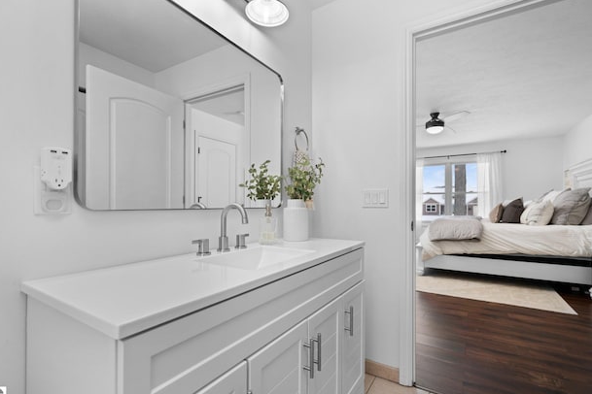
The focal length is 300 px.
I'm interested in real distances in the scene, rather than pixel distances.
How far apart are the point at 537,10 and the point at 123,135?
110 inches

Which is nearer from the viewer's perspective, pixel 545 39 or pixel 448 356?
pixel 448 356

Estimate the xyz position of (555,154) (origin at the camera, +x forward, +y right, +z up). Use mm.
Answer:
(6125, 5289, 863)

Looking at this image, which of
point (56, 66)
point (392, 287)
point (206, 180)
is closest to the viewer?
point (56, 66)

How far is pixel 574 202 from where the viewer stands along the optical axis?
402cm

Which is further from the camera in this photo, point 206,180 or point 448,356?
point 448,356

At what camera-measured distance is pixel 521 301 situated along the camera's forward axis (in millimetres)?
3268

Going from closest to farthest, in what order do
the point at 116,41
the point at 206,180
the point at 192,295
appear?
the point at 192,295 → the point at 116,41 → the point at 206,180

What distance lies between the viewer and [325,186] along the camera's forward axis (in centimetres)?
213

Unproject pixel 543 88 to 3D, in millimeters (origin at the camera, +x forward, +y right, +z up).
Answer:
(3613, 2978, 1303)

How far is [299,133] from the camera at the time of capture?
2067 mm

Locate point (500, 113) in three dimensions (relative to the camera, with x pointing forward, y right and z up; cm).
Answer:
(460, 312, 129)

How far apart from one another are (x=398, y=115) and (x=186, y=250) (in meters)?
1.41

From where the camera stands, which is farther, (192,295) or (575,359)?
(575,359)

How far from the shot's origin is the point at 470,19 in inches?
65.5

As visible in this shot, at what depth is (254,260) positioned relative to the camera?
55.4 inches

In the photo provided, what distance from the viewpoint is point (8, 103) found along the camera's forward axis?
80cm

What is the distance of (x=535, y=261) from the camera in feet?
12.6

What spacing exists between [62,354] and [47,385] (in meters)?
0.14

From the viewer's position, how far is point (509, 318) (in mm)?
2772

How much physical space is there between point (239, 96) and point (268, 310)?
1.12 metres

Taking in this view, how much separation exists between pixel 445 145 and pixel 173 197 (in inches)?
279

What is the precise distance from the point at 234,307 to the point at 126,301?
242 millimetres
